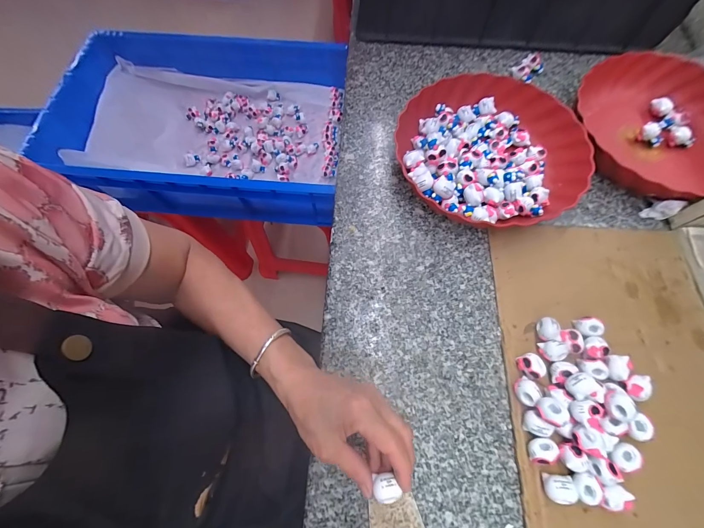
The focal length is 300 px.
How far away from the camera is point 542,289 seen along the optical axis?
361 mm

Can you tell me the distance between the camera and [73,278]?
0.204m

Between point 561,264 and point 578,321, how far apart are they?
0.074 meters

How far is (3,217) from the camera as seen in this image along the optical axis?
16.4cm

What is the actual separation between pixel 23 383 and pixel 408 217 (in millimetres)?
375

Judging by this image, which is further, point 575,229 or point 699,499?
point 575,229

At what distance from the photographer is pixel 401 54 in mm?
520

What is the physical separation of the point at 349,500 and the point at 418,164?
387mm

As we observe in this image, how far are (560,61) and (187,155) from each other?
765 mm

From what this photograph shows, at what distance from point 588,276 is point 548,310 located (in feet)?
0.231

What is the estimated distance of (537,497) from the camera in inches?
11.28

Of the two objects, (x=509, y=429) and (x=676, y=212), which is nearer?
(x=509, y=429)

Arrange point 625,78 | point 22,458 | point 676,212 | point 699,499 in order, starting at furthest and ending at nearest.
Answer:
1. point 625,78
2. point 676,212
3. point 699,499
4. point 22,458

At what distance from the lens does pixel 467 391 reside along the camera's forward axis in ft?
1.077

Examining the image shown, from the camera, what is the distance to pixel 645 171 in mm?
429

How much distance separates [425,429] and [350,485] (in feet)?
0.301

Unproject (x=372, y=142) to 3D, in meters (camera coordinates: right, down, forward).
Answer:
(0.031, -0.182, 0.453)

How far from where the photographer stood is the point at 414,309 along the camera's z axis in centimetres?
36.2

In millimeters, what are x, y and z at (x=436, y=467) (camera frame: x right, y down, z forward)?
(84, 204, 302)

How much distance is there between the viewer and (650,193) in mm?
391

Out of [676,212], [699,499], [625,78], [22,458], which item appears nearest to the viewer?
[22,458]

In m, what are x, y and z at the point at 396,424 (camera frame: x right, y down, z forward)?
(0.039, 0.140, 0.263)

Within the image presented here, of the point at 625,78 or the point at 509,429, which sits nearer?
the point at 509,429
